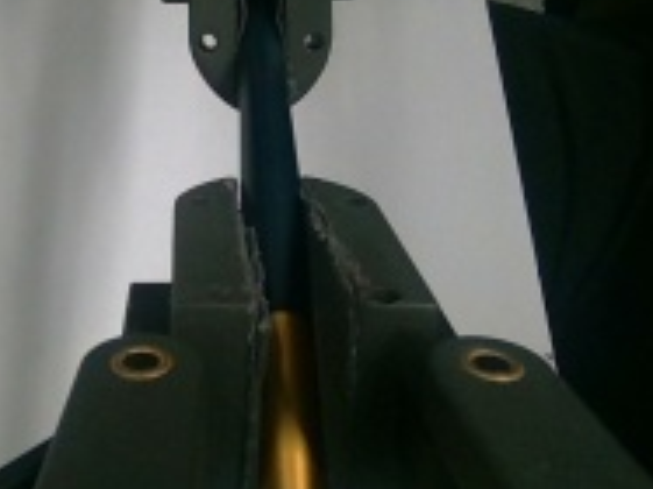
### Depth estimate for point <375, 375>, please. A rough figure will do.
Its depth is about 8 centimeters.

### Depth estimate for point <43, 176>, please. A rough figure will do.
Its depth is about 22 centimeters.

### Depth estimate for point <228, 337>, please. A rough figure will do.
Its depth is about 8 centimeters.

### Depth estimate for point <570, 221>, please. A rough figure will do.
Its depth is about 36 centimeters.

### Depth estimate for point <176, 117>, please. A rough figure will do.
Its depth is about 24 centimeters.

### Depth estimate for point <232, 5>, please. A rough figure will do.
Its depth is about 11 centimeters.

